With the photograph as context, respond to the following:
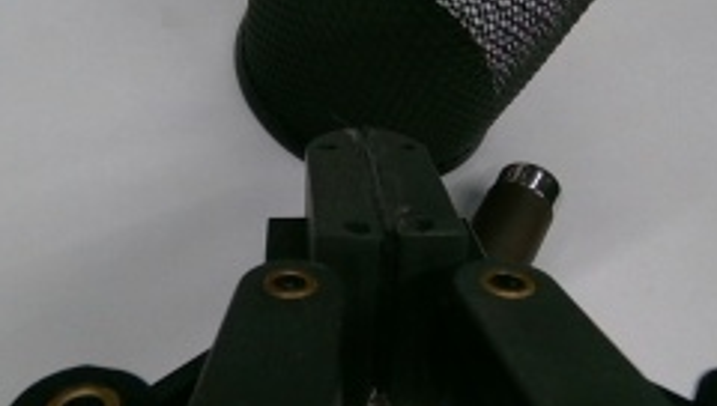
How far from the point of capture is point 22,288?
145 mm

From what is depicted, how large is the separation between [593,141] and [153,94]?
144 mm

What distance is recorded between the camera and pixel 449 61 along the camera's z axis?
14.8 cm

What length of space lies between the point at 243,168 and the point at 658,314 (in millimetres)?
128

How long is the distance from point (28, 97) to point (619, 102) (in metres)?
0.195

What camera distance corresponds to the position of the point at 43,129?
0.165 metres

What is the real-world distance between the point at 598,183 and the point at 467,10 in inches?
4.10

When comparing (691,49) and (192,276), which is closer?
(192,276)

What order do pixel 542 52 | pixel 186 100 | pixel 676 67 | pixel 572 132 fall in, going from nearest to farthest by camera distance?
pixel 542 52 < pixel 186 100 < pixel 572 132 < pixel 676 67

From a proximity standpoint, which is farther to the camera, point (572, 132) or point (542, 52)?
point (572, 132)

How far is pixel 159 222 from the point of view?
0.534 ft

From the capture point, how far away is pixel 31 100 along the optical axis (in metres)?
0.168

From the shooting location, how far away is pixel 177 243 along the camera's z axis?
0.162 m

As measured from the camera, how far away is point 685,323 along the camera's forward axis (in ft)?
0.649

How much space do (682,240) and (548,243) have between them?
5.0cm

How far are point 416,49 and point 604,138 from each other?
10.9 cm

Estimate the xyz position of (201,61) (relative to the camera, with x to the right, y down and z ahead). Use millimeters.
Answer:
(-47, -43, 191)

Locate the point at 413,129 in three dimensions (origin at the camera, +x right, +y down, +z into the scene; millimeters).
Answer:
(14, -19, 171)

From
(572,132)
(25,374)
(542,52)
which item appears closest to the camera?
(25,374)

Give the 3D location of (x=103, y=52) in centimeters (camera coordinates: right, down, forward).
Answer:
(-7.4, -4.4, 18.2)

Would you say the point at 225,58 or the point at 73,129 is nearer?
the point at 73,129

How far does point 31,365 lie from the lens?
0.138 metres

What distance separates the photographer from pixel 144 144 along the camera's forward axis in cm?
17.2
